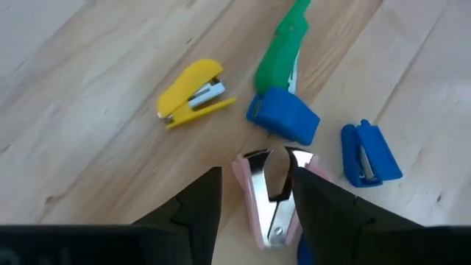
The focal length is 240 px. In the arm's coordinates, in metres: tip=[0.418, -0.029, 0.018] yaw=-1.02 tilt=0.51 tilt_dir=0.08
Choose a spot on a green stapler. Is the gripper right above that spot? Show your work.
Green stapler: at (283, 48)
Spot straight below the gripper: (251, 174)
Error right in the image ≈ 0.019 m
Error up in the image ≈ 0.069 m
Image right, in the arm's axes = (cos(yaw), sin(yaw)) = (cos(-1.02), sin(-1.02)) = (0.523, -0.852)
Image up, in the arm's axes = (-sin(yaw), cos(yaw)) = (0.852, 0.523)
Move = error right · image right + error up · image up = 0.019 · (0.523, -0.852) + 0.069 · (0.852, 0.523) = (0.069, 0.020) m
Target = tip + move = (0.418, -0.029) + (0.069, 0.020) = (0.487, -0.009) m
Distance to move = √(0.069² + 0.020²) = 0.072 m
Lined up (within 0.02 m)? 0.072 ≥ 0.02, so no
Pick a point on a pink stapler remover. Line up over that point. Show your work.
Pink stapler remover: at (269, 201)
Spot straight below the gripper: (251, 174)
Error right in the image ≈ 0.011 m
Error up in the image ≈ -0.015 m
Image right, in the arm's axes = (cos(yaw), sin(yaw)) = (cos(-1.02), sin(-1.02)) = (0.523, -0.852)
Image up, in the arm's axes = (-sin(yaw), cos(yaw)) = (0.852, 0.523)
Move = error right · image right + error up · image up = 0.011 · (0.523, -0.852) + (-0.015) · (0.852, 0.523) = (-0.007, -0.017) m
Target = tip + move = (0.418, -0.029) + (-0.007, -0.017) = (0.411, -0.046) m
Distance to move = √((-0.007)² + (-0.017)²) = 0.018 m
Lined up before the move (within 0.02 m)? 0.018 < 0.02, so yes
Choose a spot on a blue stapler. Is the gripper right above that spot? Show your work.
Blue stapler: at (283, 117)
Spot straight below the gripper: (251, 174)
Error right in the image ≈ 0.015 m
Error up in the image ≈ 0.028 m
Image right, in the arm's axes = (cos(yaw), sin(yaw)) = (cos(-1.02), sin(-1.02)) = (0.523, -0.852)
Image up, in the arm's axes = (-sin(yaw), cos(yaw)) = (0.852, 0.523)
Move = error right · image right + error up · image up = 0.015 · (0.523, -0.852) + 0.028 · (0.852, 0.523) = (0.032, 0.002) m
Target = tip + move = (0.418, -0.029) + (0.032, 0.002) = (0.450, -0.027) m
Distance to move = √(0.032² + 0.002²) = 0.032 m
Lined up (within 0.02 m)? 0.032 ≥ 0.02, so no
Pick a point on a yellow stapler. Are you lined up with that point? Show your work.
Yellow stapler: at (193, 91)
Spot straight below the gripper: (251, 174)
Error right in the image ≈ -0.030 m
Error up in the image ≈ 0.041 m
Image right, in the arm's axes = (cos(yaw), sin(yaw)) = (cos(-1.02), sin(-1.02)) = (0.523, -0.852)
Image up, in the arm's axes = (-sin(yaw), cos(yaw)) = (0.852, 0.523)
Move = error right · image right + error up · image up = -0.030 · (0.523, -0.852) + 0.041 · (0.852, 0.523) = (0.019, 0.047) m
Target = tip + move = (0.418, -0.029) + (0.019, 0.047) = (0.437, 0.018) m
Distance to move = √(0.019² + 0.047²) = 0.051 m
Lined up (within 0.02 m)? 0.051 ≥ 0.02, so no
